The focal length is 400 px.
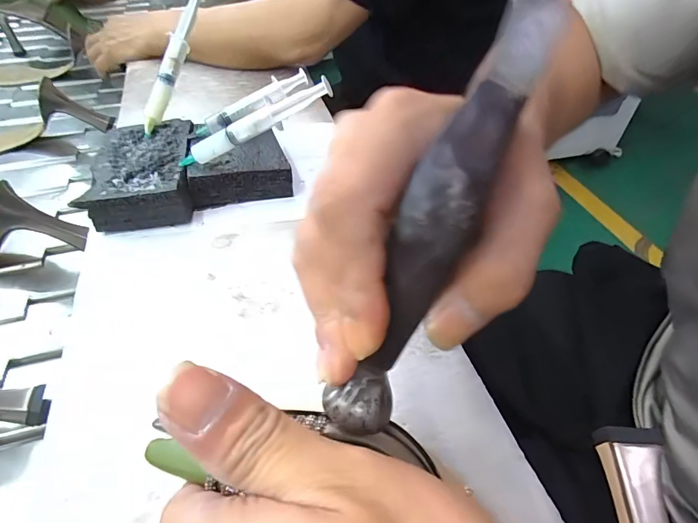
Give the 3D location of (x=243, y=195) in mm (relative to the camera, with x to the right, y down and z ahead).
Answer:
(-95, -60, 356)

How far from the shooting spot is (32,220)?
14.10 inches

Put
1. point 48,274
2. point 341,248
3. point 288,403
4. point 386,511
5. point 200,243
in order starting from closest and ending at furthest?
1. point 386,511
2. point 341,248
3. point 288,403
4. point 200,243
5. point 48,274

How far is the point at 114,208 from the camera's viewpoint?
0.314 metres

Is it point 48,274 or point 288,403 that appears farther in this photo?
point 48,274

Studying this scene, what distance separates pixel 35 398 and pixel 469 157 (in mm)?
320

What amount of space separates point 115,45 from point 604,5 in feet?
2.125

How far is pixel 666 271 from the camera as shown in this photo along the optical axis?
332 millimetres

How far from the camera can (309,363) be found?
267 millimetres

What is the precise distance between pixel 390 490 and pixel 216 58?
0.608 meters

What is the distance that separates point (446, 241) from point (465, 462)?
15.6 cm

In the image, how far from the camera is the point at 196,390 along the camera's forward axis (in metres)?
0.108

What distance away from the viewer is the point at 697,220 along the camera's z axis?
27.8 cm

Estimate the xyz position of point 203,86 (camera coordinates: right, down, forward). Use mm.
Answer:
(-198, -239, 539)

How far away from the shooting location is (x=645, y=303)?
14.96 inches

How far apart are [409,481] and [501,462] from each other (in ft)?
0.456

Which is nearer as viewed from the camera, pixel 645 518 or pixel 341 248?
pixel 341 248

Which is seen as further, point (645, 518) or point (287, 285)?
point (287, 285)

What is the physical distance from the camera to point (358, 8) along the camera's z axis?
51.1 cm

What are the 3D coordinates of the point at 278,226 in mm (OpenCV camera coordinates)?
(-61, -30, 341)

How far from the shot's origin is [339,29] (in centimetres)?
52.8

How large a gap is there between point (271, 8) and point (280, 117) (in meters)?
0.310

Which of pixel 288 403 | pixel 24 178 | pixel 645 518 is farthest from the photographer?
pixel 24 178
